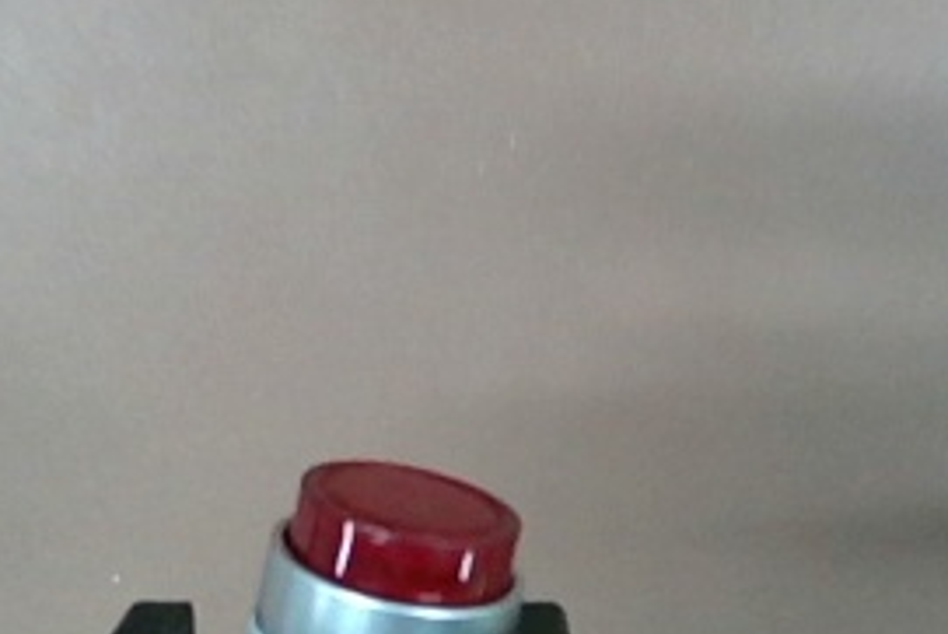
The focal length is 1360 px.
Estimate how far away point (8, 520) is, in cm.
34.1
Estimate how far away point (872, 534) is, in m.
0.34
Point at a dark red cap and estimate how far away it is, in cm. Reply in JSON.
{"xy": [393, 530], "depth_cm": 13.3}
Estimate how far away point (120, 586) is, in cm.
34.2
